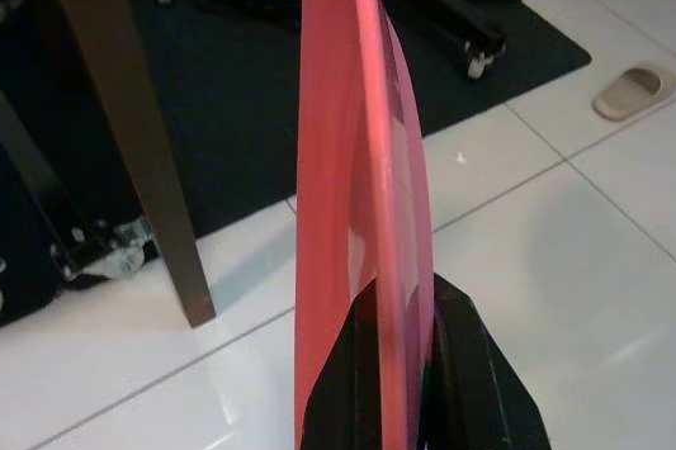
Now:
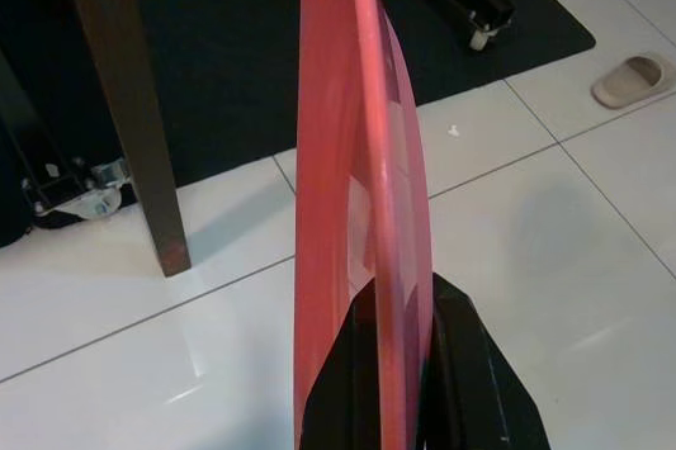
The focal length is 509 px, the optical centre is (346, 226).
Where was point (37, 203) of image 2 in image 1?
[65, 267]
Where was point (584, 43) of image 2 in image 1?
[579, 61]
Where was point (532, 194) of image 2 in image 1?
[544, 213]
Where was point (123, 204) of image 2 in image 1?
[146, 261]
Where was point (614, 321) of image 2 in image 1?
[643, 333]
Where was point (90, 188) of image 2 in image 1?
[114, 248]
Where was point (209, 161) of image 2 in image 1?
[226, 211]
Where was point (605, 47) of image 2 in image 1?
[601, 62]
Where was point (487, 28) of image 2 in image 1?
[483, 56]
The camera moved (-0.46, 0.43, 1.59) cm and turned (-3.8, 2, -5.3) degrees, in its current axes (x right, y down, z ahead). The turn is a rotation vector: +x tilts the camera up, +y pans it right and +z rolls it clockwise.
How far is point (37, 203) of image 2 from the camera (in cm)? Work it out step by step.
Match in image 1: (65, 267)
Lens distortion: small
Corrected for the turn = (65, 267) rotated by (3.8, -2, 5.3) degrees = (41, 206)
Shift in x = 41 - 37 = 4 px, too small to triangulate
Depth by eye ~ 66.0 cm
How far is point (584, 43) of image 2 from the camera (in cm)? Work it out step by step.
Match in image 1: (579, 61)
Lens distortion: small
Corrected for the turn = (579, 61) rotated by (3.8, -2, 5.3) degrees = (579, 48)
Shift in x = 579 - 584 = -5 px, too small to triangulate
Depth by eye ~ 118.5 cm
